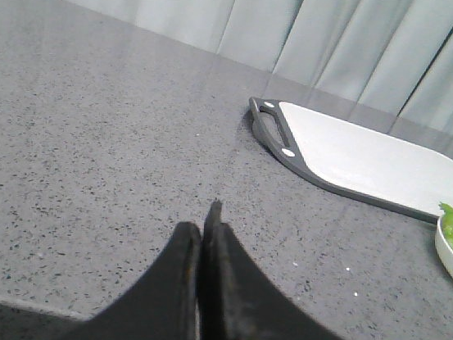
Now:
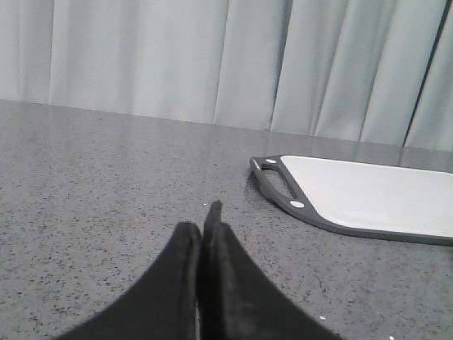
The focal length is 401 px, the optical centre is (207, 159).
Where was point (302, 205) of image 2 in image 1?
[293, 154]
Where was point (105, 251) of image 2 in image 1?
[92, 160]
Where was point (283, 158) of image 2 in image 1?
[281, 104]
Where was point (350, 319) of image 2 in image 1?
[320, 270]
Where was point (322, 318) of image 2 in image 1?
[295, 264]
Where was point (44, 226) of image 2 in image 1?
[32, 123]
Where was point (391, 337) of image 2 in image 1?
[356, 294]
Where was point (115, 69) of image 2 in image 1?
out of view
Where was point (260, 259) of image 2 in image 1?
[244, 198]
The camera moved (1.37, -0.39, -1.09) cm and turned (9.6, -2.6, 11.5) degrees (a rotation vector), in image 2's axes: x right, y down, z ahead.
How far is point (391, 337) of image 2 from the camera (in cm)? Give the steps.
In image 1: (356, 294)
Lens distortion: small
Without the rotation = (356, 294) rotated by (-9.6, 2.6, -11.5) degrees = (422, 339)
Shift in x = 422 - 391 = 31 px
Pixels from centre = 422 - 207 = 215 px
Depth = (focal length × move right - pixels from centre × move ahead) / shift = (401 × 1.37 - 215 × (-1.09)) / 31 = (549.37 - (-234.35)) / 31 = 783.72 / 31 = 25.3 cm
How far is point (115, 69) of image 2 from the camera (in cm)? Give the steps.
In image 1: out of view, so can't triangulate
Depth by eye ≈ 76.0 cm
